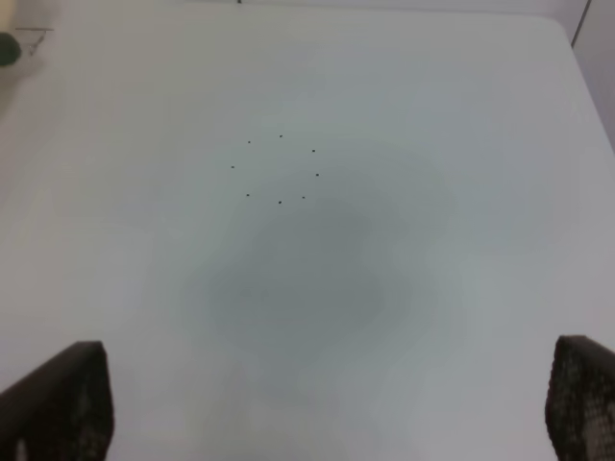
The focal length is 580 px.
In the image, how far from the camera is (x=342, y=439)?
0.338 metres

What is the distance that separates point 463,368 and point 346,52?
358 millimetres

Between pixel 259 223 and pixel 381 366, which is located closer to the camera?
pixel 381 366

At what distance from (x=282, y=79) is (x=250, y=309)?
264 millimetres

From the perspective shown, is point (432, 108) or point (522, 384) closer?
point (522, 384)

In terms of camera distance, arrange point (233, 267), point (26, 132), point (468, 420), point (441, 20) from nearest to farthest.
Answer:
point (468, 420) < point (233, 267) < point (26, 132) < point (441, 20)

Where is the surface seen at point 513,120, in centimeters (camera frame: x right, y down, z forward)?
(18.8, -10.2, 54.3)

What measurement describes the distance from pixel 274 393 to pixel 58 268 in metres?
0.175

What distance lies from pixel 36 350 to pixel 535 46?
1.826ft

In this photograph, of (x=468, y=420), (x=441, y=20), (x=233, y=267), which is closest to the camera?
(x=468, y=420)

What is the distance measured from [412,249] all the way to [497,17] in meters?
0.367

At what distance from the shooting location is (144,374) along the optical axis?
1.172ft

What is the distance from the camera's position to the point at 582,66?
669 mm

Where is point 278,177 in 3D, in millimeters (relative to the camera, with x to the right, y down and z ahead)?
(-26, -44, 476)

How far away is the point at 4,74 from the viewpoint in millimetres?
541

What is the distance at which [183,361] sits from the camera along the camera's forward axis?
1.194 ft

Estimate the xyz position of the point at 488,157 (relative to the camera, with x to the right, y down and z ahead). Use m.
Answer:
(0.154, -0.063, 0.506)

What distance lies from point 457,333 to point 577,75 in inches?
13.86

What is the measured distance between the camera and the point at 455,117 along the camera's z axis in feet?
1.773

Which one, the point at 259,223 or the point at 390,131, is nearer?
the point at 259,223

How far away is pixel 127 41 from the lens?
588 mm

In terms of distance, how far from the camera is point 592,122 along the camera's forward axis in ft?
1.798

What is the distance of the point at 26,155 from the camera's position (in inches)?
18.67
